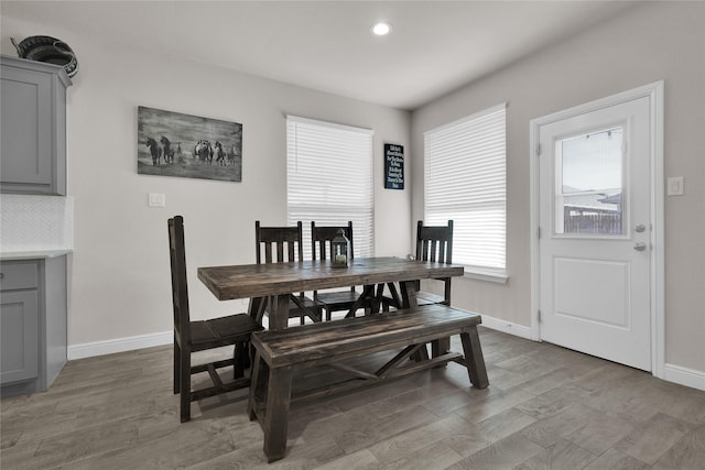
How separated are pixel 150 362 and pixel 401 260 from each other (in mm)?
2188

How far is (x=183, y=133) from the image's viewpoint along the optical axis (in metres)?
3.18

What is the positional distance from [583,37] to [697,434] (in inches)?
112

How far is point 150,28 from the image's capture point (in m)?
2.72

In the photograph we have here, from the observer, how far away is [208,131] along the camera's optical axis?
329 cm

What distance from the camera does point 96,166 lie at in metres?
2.86

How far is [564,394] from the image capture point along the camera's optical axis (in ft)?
7.06

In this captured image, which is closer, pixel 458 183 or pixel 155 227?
pixel 155 227

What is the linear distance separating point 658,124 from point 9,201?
4716 millimetres

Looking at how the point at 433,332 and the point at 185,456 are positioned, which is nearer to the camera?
the point at 185,456

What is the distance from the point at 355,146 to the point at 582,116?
232 centimetres

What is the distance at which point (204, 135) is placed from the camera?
3.27 m

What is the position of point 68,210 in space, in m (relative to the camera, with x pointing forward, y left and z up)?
(2.75, 2.30, 0.20)

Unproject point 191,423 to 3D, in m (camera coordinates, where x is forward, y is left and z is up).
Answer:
(1.83, 0.87, -1.01)

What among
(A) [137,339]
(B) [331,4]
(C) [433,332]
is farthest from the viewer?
(A) [137,339]

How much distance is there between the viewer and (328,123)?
12.9 ft

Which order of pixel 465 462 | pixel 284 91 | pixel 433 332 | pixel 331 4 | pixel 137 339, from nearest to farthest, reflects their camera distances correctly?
pixel 465 462 → pixel 433 332 → pixel 331 4 → pixel 137 339 → pixel 284 91

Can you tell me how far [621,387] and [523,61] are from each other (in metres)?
2.86

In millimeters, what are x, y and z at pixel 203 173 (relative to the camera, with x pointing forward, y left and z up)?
(3266, 1438, 594)

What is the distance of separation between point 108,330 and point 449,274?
2888 millimetres

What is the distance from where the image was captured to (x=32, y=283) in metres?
2.19

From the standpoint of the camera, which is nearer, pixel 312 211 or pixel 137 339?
pixel 137 339

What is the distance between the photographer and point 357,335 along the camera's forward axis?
1.87 meters
